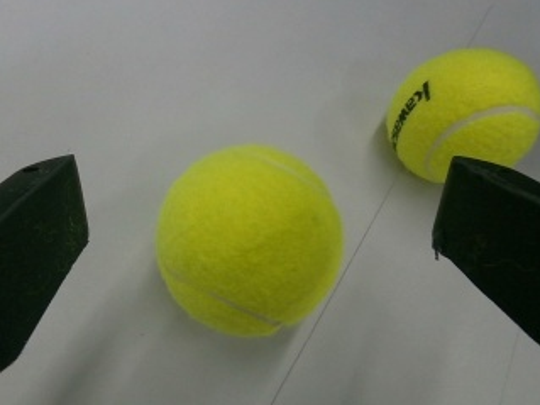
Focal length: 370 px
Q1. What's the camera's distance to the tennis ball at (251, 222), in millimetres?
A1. 103 mm

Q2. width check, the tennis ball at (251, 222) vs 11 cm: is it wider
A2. No

